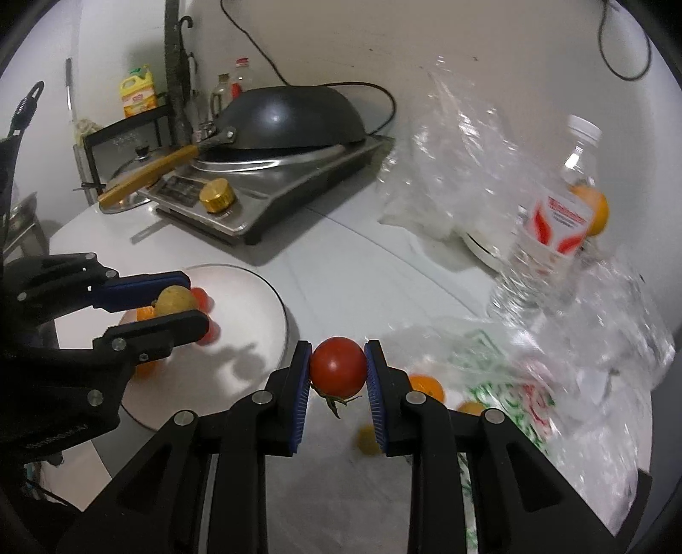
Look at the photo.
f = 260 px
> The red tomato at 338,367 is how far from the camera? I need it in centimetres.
10.2 cm
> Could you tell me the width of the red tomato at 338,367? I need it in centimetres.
2.6 cm
